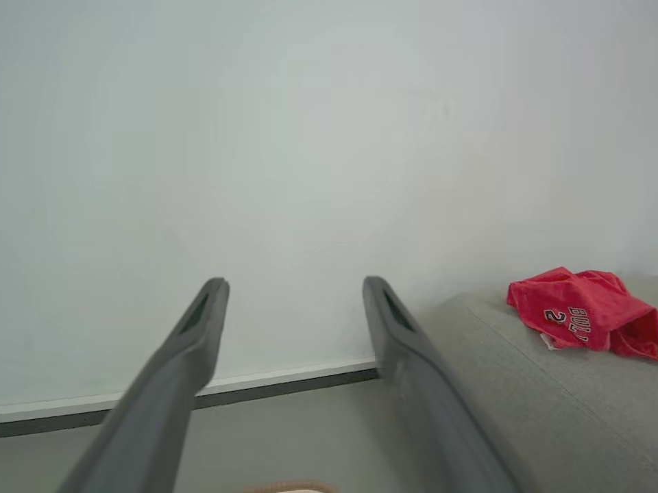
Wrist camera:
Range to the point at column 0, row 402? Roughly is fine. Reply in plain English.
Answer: The distance between the lens and the point at column 0, row 402 is 44 cm.
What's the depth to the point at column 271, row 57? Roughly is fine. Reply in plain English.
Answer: From the viewpoint of this photo, the point at column 271, row 57 is 41 cm away.
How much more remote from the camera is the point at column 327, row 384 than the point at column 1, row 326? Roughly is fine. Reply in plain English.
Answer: Along the optical axis, the point at column 327, row 384 lies beyond the point at column 1, row 326 by 36 cm.
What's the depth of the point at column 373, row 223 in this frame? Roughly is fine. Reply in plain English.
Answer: From the viewpoint of this photo, the point at column 373, row 223 is 61 cm away.
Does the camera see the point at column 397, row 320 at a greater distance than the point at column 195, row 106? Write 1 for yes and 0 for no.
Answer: 0
